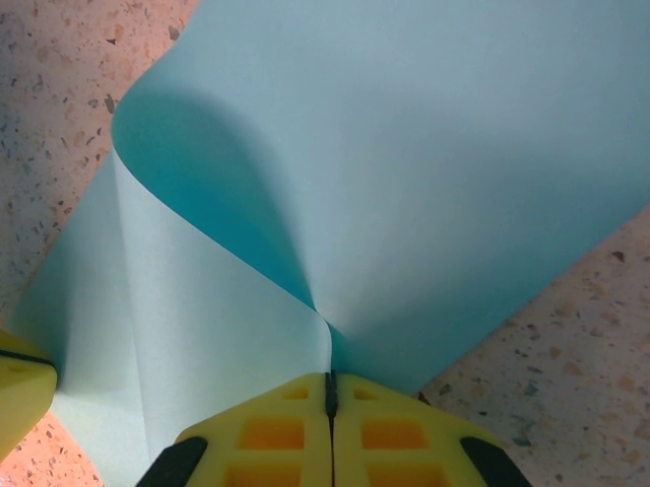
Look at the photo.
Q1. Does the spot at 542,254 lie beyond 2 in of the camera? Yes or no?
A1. yes

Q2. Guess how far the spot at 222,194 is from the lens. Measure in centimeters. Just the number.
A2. 9.6

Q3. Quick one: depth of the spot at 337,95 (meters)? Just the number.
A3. 0.085

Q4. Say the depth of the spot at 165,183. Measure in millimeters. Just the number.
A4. 100

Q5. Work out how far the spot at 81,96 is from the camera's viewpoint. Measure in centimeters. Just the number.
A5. 10.9

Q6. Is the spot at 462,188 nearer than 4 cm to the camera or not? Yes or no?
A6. no

